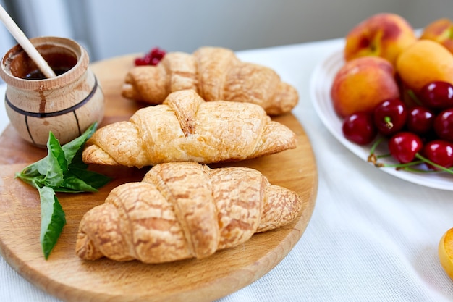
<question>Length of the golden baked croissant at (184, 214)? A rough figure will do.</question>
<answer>I'd say 6 inches.</answer>
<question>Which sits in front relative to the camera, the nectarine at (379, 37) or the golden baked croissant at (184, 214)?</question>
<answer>The golden baked croissant, it seems.</answer>
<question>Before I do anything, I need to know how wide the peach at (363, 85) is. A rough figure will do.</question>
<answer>2 inches or so.</answer>
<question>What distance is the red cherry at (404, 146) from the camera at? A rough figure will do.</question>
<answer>It's 19 inches away.</answer>
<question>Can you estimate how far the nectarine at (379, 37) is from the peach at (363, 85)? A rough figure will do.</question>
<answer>Somewhere around 3 inches.</answer>
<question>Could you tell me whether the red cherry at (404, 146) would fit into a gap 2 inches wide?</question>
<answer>Yep</answer>
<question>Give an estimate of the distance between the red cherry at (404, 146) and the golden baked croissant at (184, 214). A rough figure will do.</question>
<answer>7 inches or so.</answer>
